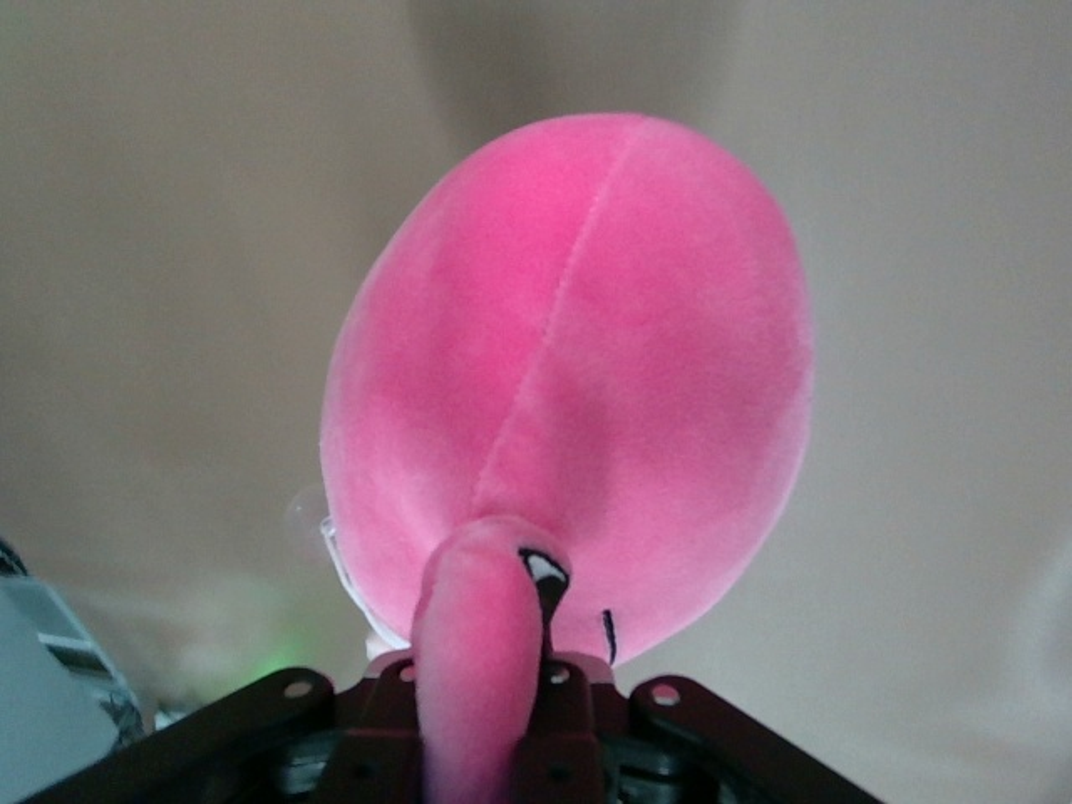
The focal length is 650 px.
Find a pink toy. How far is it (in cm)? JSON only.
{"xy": [572, 376], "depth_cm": 14.9}
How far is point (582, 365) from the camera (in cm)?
15.0
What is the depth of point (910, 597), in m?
0.519
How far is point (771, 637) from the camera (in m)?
0.581
